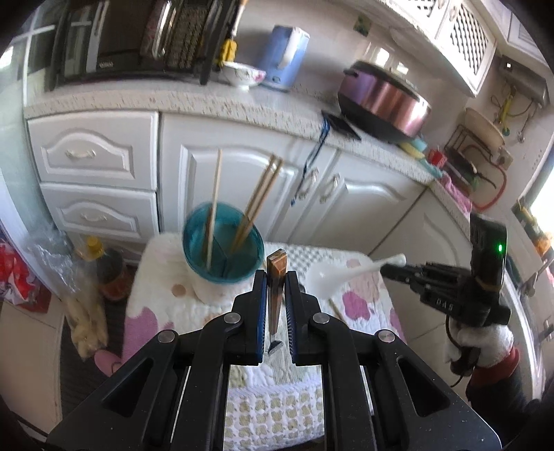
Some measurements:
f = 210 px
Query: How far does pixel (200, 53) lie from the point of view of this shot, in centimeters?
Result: 35.6 cm
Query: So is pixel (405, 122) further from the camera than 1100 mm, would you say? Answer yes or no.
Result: no
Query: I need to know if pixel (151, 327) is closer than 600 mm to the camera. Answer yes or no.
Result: yes
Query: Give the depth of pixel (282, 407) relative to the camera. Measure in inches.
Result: 10.1 in
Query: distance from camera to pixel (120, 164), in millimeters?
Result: 419 mm
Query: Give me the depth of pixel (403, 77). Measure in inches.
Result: 28.7 in
